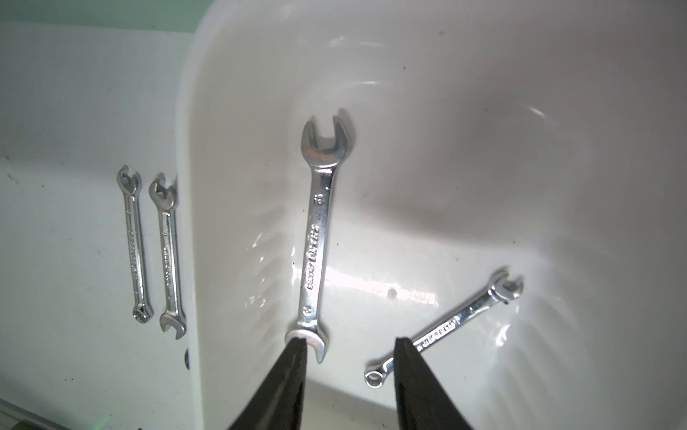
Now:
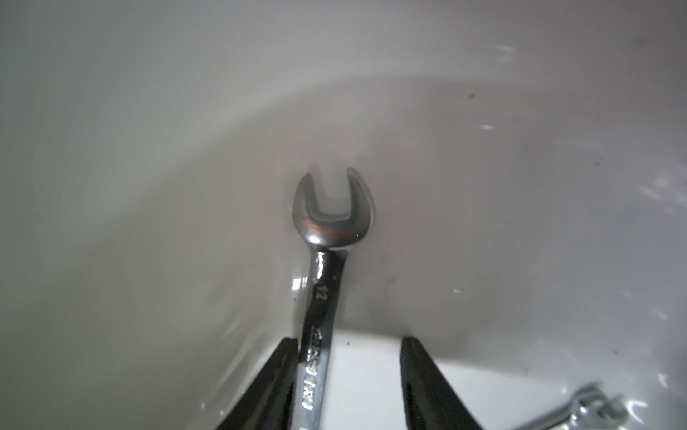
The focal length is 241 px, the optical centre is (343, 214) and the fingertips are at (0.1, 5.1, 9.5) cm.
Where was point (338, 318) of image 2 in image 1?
[330, 219]
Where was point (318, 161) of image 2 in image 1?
[315, 113]
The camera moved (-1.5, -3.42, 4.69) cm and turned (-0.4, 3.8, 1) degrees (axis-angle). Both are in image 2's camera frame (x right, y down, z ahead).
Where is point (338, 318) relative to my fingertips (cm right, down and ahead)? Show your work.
Match in image 1: (330, 219)
Lens distortion: small
With the camera's turn undone = (330, 219) rotated by (0.4, -3.8, -1) degrees = (314, 218)
Shift in y = 218 - 318 = -100 px
Pixels from centre = 218 - 214 = 4 px
Depth = (focal length * move down - pixels from centre * move ahead) / shift = (241 * (-3.42) - 4 * 4.69) / (-100) = (-824.22 - 18.76) / (-100) = -842.98 / (-100) = 8.4 cm
Right of the camera: about -0.2 cm
Down from the camera: about 3.4 cm
From the fingertips = (right, down, depth) - fingertips = (-0.2, 3.4, 8.4) - (0.1, 5.1, 9.5) = (-0.3, -1.7, -1.1) cm
Between the fingers? no
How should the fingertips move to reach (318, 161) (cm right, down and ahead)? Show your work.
Match in image 1: (315, 113)
Lens distortion: small, but non-square pixels can throw off triangulation
Depth: about 7.7 cm
Right of the camera = (x - centre x) * depth / focal length = (318 - 343) * 7.7 / 241 = -0.8 cm
Down from the camera = (y - centre y) * depth / focal length = (161 - 214) * 7.7 / 241 = -1.7 cm
From the fingertips = (right, down, depth) - fingertips = (-0.8, -1.7, 7.7) - (0.1, 5.1, 9.5) = (-0.9, -6.8, -1.8) cm
Between the fingers? no
